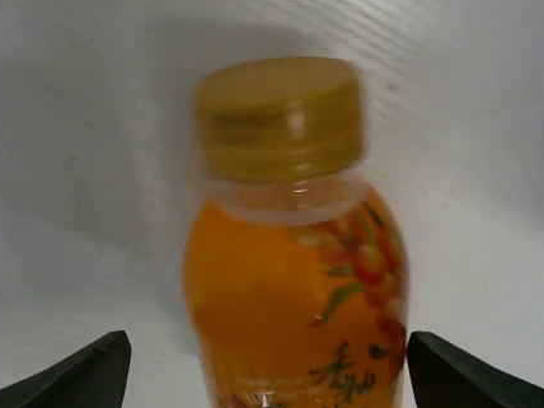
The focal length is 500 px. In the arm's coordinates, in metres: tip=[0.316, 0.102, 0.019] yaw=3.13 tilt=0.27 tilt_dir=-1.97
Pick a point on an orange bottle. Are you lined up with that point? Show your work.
Orange bottle: at (296, 262)
Going straight down, the gripper lands at: (266, 343)
Offset right in the image ~ 0.006 m
Offset up in the image ~ 0.041 m
Image right, in the arm's axes = (cos(yaw), sin(yaw)) = (cos(3.13), sin(3.13)) = (-1.000, 0.012)
Image up, in the arm's axes = (-sin(yaw), cos(yaw)) = (-0.012, -1.000)
Move = offset right * image right + offset up * image up = 0.006 * (-1.000, 0.012) + 0.041 * (-0.012, -1.000) = (-0.006, -0.041) m
New position = tip + move = (0.316, 0.102) + (-0.006, -0.041) = (0.310, 0.061) m
Distance to move = sqrt((-0.006)**2 + (-0.041)**2) = 0.041 m
Lined up (within 0.02 m)? 0.041 >= 0.02, so no
